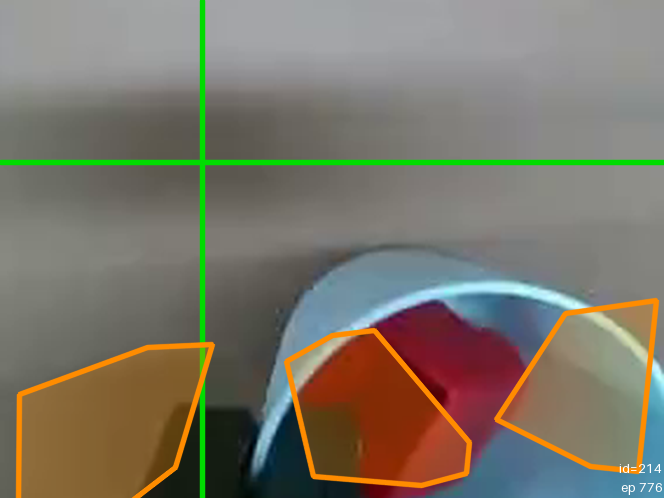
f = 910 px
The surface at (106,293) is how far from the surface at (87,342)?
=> 1.3 cm
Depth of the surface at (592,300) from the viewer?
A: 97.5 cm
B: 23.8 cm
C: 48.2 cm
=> B
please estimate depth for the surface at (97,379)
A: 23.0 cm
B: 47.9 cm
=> A
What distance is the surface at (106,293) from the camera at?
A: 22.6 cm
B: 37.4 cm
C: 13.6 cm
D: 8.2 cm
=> A
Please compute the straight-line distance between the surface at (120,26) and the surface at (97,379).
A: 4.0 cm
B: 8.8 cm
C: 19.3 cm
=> B
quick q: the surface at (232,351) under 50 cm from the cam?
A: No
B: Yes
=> B
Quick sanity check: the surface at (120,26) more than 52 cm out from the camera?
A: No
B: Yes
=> A
